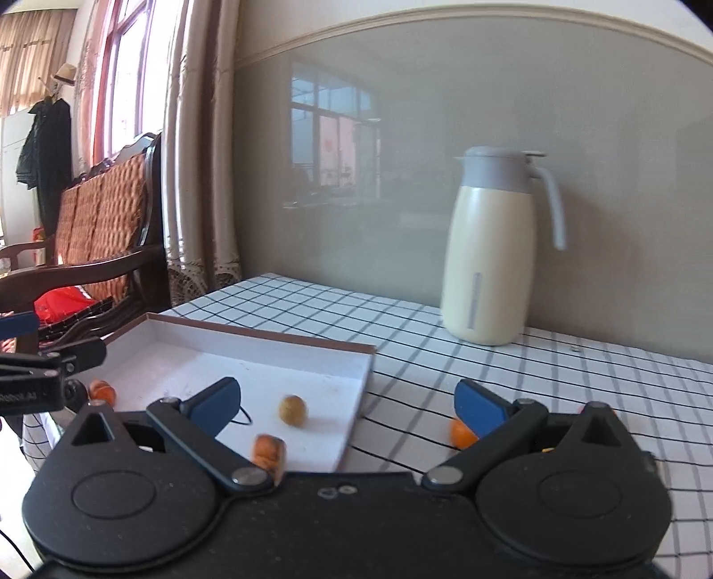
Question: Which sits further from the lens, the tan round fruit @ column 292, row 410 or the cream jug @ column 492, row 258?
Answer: The cream jug is the farther one.

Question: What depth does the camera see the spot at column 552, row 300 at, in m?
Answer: I'd estimate 0.491 m.

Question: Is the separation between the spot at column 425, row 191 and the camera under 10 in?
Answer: no

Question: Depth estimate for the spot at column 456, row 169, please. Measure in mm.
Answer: It's roughly 517 mm from the lens.

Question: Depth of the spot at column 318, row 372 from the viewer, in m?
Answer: 0.383 m, roughly.

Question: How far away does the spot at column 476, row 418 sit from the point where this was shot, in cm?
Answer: It's 11.2 cm away.

